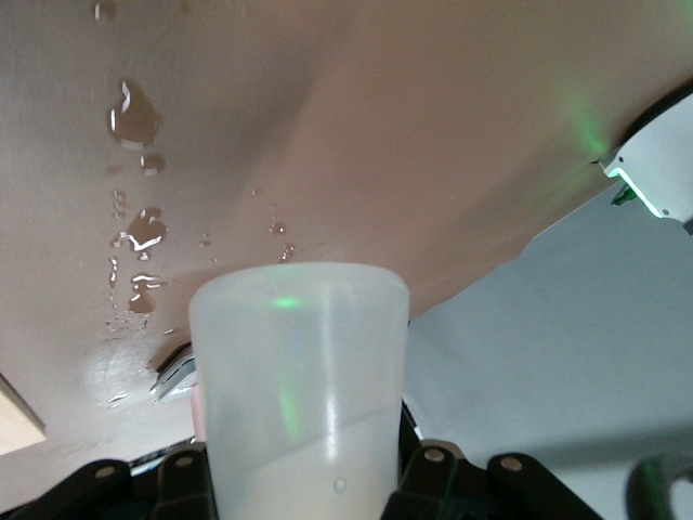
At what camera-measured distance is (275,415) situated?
0.11 m

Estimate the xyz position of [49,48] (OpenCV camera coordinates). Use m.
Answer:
(-0.105, -0.075, 0.145)

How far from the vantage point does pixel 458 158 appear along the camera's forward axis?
356 millimetres

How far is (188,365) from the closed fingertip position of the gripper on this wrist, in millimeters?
385

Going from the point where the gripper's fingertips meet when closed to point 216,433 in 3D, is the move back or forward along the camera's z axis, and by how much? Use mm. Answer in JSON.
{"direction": "back", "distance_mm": 45}

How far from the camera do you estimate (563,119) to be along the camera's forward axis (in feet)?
1.22

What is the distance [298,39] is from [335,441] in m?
0.16

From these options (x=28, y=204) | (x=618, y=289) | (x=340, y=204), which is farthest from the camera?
(x=618, y=289)

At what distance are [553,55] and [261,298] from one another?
0.888 feet

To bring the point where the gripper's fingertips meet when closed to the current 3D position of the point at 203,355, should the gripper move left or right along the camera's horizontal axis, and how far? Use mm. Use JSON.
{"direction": "left", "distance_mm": 31}

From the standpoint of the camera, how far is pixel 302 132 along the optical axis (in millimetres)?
242

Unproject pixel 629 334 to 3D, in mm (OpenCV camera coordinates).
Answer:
(848, 219, 1255)

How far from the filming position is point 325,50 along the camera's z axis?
0.19 metres

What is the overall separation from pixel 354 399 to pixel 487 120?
0.888 ft

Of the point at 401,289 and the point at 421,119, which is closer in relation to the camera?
the point at 401,289

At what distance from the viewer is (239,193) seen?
27.2 centimetres

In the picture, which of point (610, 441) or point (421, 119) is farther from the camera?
point (610, 441)

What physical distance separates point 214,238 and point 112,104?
0.15m

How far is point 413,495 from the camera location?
0.298 ft

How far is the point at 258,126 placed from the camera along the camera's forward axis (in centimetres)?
22.2

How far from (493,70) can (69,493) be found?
28.7 centimetres

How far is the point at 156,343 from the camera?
477 millimetres

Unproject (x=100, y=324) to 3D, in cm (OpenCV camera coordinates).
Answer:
(-22.0, 5.5, 36.7)

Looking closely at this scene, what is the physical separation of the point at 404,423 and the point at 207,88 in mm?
162

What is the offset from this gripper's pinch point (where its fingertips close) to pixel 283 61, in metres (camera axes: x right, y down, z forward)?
(-0.019, -0.151, 0.026)

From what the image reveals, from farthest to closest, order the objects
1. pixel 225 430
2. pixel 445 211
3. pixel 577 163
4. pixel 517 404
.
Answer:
pixel 517 404 → pixel 577 163 → pixel 445 211 → pixel 225 430
